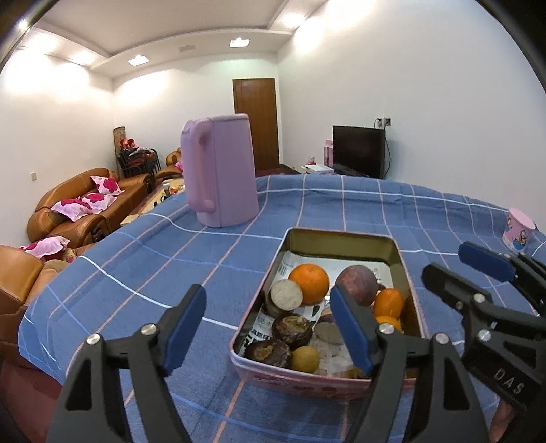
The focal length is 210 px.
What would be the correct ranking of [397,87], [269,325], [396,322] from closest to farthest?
[396,322]
[269,325]
[397,87]

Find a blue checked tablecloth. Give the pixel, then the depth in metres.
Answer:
[171,259], 0.306 metres

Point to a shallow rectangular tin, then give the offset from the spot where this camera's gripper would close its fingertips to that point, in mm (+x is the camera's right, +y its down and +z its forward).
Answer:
[341, 235], offset (100, -32, 137)

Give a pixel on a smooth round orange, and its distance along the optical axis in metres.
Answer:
(310,283), 0.204 metres

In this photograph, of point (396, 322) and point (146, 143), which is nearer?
point (396, 322)

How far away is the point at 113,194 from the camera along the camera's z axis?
2205mm

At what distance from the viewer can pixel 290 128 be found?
3.585 m

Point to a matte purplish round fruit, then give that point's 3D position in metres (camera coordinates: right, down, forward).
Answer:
(357,284), at (0.086, 0.049, 0.182)

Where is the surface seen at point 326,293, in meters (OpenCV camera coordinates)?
(0.063, 0.065, 0.211)

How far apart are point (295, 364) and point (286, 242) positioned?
0.547 ft

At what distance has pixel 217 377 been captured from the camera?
0.144 meters

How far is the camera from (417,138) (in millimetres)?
1107

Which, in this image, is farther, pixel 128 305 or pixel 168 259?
pixel 168 259

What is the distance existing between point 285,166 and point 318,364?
4.416m

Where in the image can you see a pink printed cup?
(517,230)

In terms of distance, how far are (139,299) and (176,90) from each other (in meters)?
4.443

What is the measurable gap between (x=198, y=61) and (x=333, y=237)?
4.629m

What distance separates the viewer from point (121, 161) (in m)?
3.029

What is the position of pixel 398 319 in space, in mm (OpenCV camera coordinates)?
(132, 87, 166)

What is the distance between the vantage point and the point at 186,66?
2958 millimetres

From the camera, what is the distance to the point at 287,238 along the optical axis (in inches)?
10.93

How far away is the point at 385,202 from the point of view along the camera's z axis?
1.320 feet
